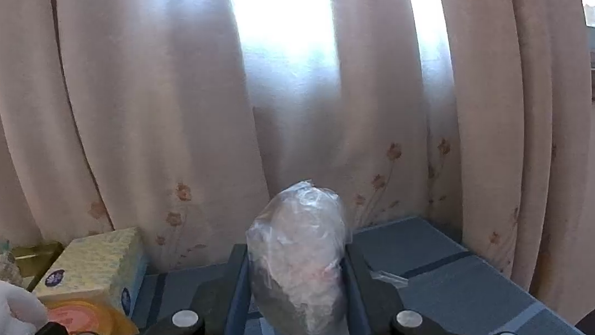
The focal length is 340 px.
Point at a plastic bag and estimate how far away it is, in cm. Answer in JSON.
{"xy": [296, 238], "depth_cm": 11.3}
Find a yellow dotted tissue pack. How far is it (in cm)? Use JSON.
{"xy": [100, 268], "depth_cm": 26.8}
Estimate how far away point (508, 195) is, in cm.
25.9
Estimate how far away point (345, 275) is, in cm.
10.3
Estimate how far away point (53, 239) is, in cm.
33.5
